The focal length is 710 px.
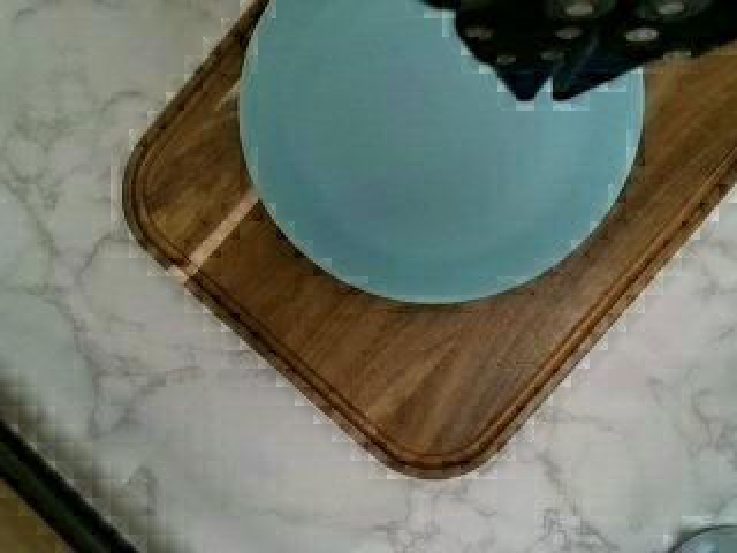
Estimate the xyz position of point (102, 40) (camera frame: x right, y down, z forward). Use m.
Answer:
(-0.190, -0.169, 0.519)

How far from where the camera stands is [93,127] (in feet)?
1.69

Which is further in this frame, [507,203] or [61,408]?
[61,408]

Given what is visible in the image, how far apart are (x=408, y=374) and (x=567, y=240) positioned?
13.2 centimetres

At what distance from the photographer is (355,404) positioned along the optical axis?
466mm

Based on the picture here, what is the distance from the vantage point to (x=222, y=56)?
493mm

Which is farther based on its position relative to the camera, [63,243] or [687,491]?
[63,243]

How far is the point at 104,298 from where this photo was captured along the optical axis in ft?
1.66

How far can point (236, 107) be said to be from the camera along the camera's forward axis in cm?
48.9

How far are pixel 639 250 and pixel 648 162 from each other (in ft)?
0.18

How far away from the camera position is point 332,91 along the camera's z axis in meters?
0.47

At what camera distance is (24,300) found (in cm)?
51.5

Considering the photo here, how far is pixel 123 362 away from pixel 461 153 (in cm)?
27.1

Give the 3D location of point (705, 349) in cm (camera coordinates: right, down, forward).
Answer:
(21.5, 4.6, 44.4)

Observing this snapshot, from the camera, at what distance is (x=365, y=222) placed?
0.46 metres

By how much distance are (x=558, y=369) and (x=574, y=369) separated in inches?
0.74

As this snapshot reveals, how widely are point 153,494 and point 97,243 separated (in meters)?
0.18

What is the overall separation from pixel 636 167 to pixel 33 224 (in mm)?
415

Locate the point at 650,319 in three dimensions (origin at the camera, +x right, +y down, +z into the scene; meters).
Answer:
(0.182, 0.028, 0.450)

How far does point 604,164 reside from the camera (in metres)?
0.43
